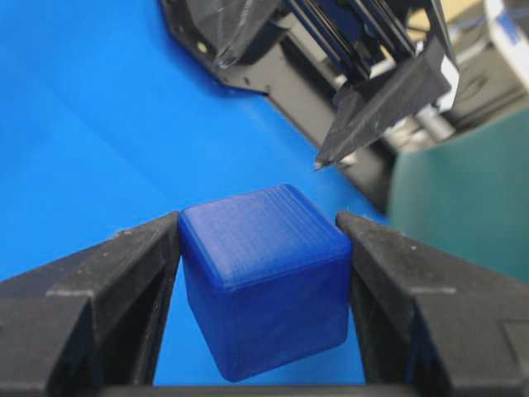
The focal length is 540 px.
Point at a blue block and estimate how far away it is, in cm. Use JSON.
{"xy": [267, 262], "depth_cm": 12.7}
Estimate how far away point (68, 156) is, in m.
0.453
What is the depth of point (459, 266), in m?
0.095
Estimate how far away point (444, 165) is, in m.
0.773
